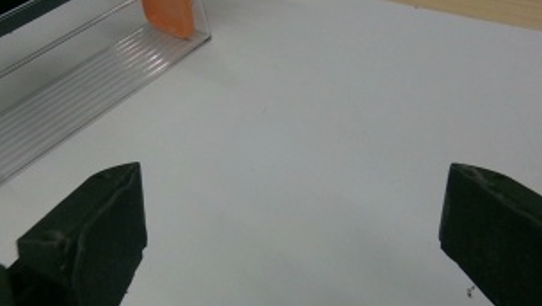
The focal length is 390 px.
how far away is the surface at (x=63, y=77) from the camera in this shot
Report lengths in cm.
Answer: 38cm
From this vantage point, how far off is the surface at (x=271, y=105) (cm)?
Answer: 30cm
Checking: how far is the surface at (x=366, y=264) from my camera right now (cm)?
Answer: 21cm
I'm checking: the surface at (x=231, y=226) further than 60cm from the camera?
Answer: no
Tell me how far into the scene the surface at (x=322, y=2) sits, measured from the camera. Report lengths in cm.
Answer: 40cm
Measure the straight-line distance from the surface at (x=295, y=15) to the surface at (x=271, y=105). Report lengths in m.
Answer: 0.14m
